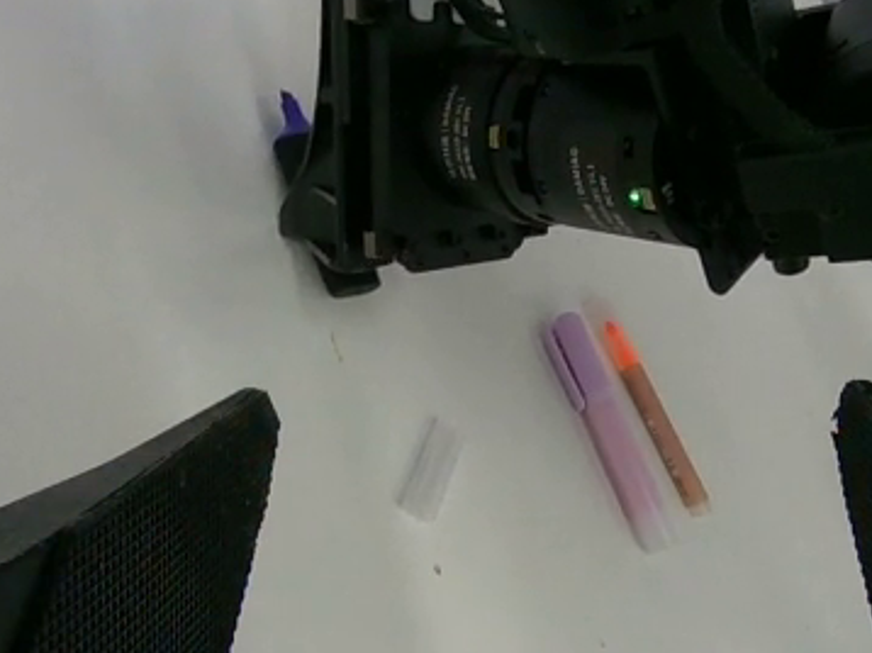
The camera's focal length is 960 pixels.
> Relative to the lilac pen @ x=571, y=344, is steering to the left a move away from or toward it?
A. toward
B. away from
B. away from
> Imagine arms parked at each side of the frame. Which arm, left or right, would need to stretch less to reach the orange pen @ x=668, y=442?
A. right
B. left
A. right
